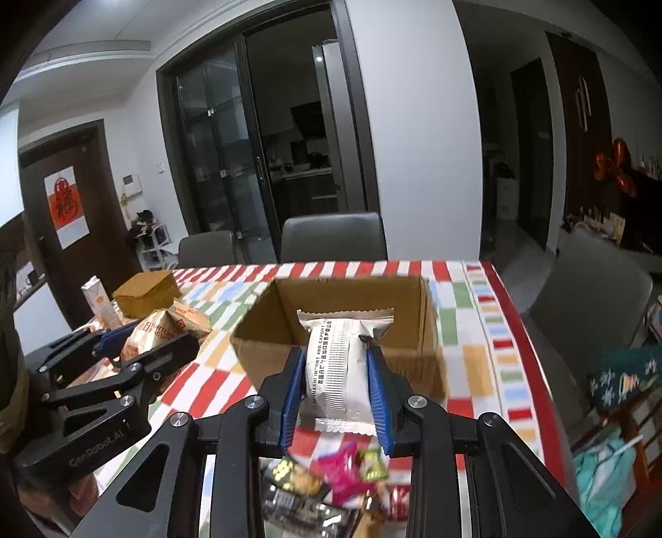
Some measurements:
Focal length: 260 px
Operator: Give the depth of the spot at pixel (517, 223) relative to the camera. Use a full sentence.
Robot: From the lens, the spot at pixel (517, 223) is about 2.8 m away.
Operator: i need the depth for the white snack packet seen at (337, 372)
Use a full sentence.
Robot: The white snack packet seen at (337, 372) lies at roughly 0.1 m from the camera.
Operator: what is distance of the spot at pixel (353, 376) to the camera
Use a full sentence.
Robot: Seen from the camera, the spot at pixel (353, 376) lies at a depth of 0.1 m.
Operator: What's the as-the-crow-flies distance from the white snack packet seen at (337, 372) to the gold packet seen at (165, 327)? Use a full sentence.
Robot: distance from the white snack packet seen at (337, 372) to the gold packet seen at (165, 327) is roughly 0.1 m
Operator: What's the range from the camera to the spot at pixel (389, 151)? Use a full sentence.
Robot: The depth at the spot at pixel (389, 151) is 1.2 m.
